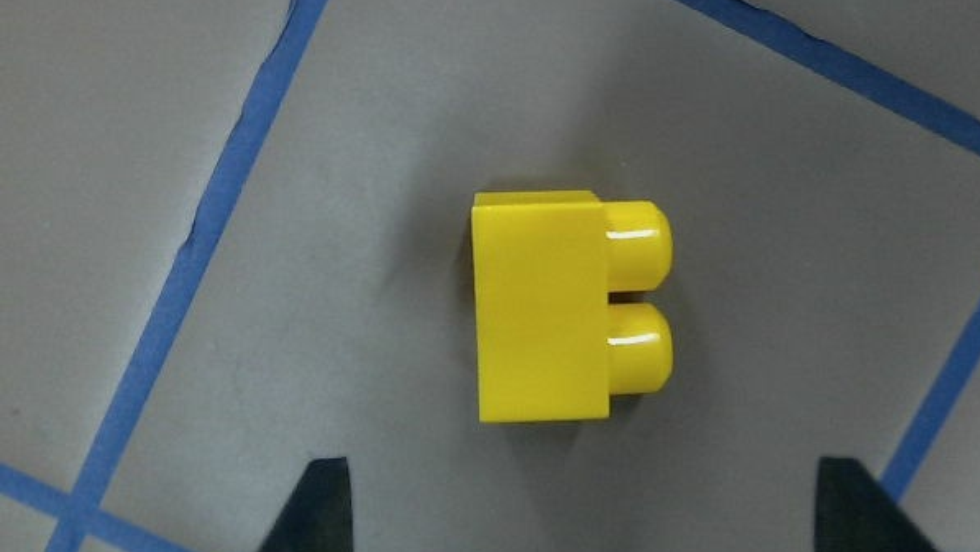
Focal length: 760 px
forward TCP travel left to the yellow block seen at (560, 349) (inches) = 2
